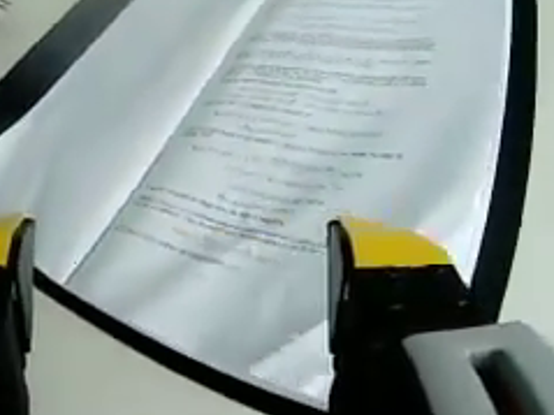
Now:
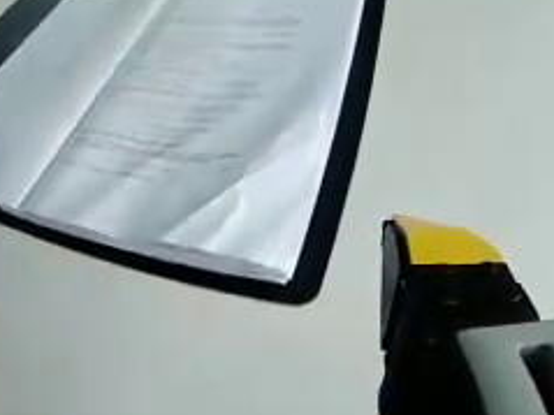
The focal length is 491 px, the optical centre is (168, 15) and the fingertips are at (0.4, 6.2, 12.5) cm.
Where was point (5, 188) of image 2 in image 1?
[55, 248]
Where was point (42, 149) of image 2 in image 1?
[104, 200]
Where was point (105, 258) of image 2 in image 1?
[177, 367]
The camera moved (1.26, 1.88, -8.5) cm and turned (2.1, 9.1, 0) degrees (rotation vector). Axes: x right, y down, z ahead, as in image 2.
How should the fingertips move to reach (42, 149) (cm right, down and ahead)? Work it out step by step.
In image 1: (104, 200)
Lens distortion: small
With the camera's turn undone = (104, 200) rotated by (-2.1, -9.1, 0) degrees = (21, 228)
Disparity in y = 228 - 149 = 79 px
Pixels from centre = 228 - 15 = 213 px
Depth = (focal length * move down - pixels from centre * move ahead) / disparity = (491 * 1.88 - 213 * (-8.5)) / 79 = (923.08 - (-1810.5)) / 79 = 2733.58 / 79 = 34.6 cm
Right of the camera: about -9.3 cm
Down from the camera: about 9.9 cm
From the fingertips = (right, down, depth) - fingertips = (-9.3, 9.9, 34.6) - (0.4, 6.2, 12.5) = (-9.7, 3.7, 22.1) cm
Between the fingers? no
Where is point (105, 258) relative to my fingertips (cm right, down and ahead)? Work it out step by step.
In image 1: (177, 367)
Lens distortion: too large to triangulate
Depth by eye: about 25.0 cm
Right of the camera: about -3.6 cm
Down from the camera: about 13.7 cm
From the fingertips = (right, down, depth) - fingertips = (-3.6, 13.7, 25.0) - (0.4, 6.2, 12.5) = (-4.0, 7.5, 12.5) cm
Between the fingers? no
